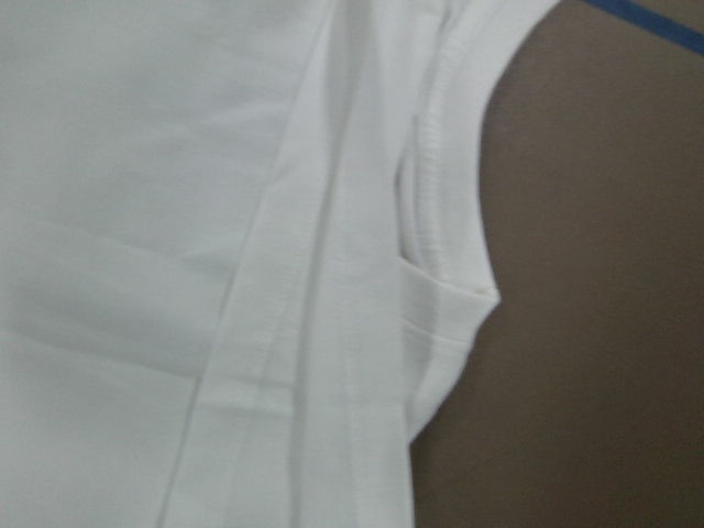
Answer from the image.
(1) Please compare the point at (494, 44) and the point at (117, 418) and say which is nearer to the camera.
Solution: point at (117, 418)
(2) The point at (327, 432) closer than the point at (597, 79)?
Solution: Yes.
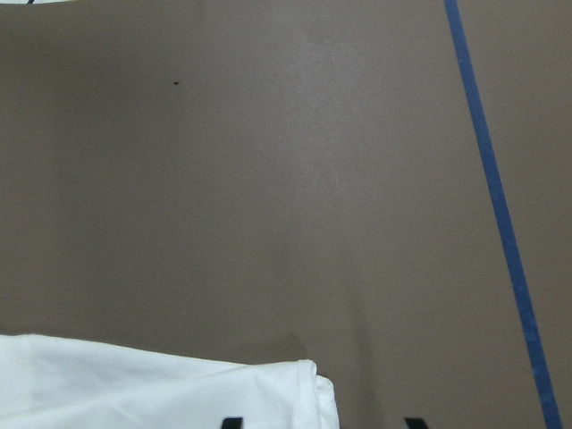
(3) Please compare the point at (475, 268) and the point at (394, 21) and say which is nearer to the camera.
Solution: point at (475, 268)
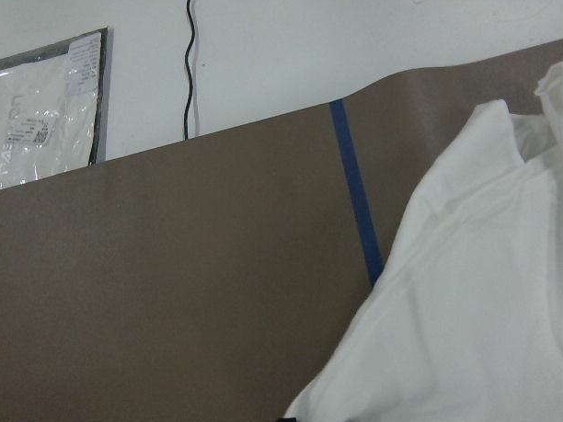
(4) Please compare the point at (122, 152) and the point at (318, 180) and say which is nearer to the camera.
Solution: point at (318, 180)
